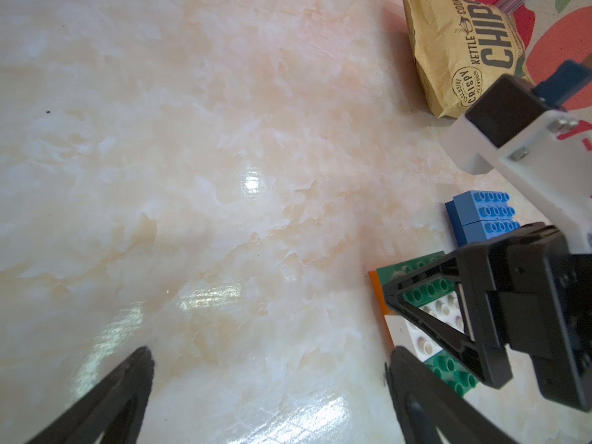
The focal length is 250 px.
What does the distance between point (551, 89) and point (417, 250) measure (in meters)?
0.166

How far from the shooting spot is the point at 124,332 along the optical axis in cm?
14.0

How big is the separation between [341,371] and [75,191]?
223mm

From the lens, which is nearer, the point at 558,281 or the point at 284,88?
the point at 558,281

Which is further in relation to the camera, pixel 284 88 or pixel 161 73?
pixel 284 88

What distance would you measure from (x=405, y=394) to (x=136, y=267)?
0.511 feet

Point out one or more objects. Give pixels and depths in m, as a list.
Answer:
- white brick (407, 334): 0.190 m

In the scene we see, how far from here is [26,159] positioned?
0.454 feet

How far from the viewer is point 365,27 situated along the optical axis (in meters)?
0.359

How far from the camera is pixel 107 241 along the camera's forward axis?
14.8 centimetres

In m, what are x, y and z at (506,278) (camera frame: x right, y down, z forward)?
(0.107, 0.027, 0.138)

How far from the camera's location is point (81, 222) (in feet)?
0.472

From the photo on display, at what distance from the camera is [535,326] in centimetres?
12.4

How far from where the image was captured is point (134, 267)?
15.1 centimetres

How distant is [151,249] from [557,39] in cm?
85.8

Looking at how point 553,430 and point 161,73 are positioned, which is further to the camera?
point 553,430

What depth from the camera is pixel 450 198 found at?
13.11 inches

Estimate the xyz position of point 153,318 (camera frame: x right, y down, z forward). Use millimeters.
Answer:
(-90, 56, 149)
